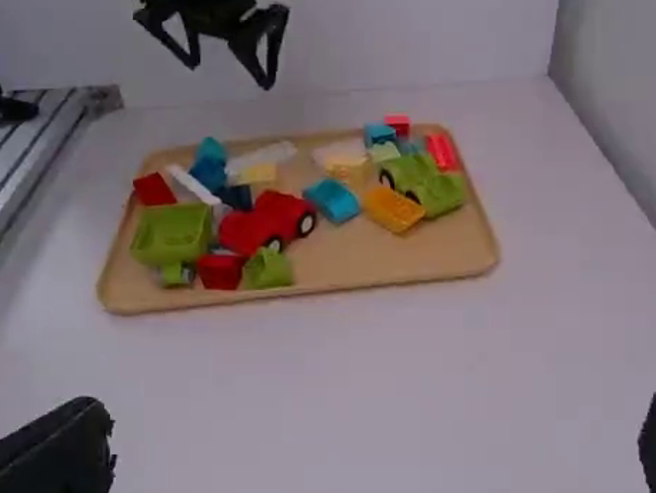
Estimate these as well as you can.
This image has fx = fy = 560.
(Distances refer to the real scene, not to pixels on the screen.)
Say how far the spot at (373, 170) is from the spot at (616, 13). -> Somewhere around 34.4 cm.
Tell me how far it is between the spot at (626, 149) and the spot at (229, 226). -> I get 46.6 cm.
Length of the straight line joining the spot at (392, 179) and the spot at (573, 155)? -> It's about 23.5 cm.
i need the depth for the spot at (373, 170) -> 64.5 cm.
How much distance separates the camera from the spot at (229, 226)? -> I'd estimate 55.4 cm.
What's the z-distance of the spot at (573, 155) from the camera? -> Close to 65.0 cm.
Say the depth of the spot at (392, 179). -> It's roughly 60.3 cm from the lens.
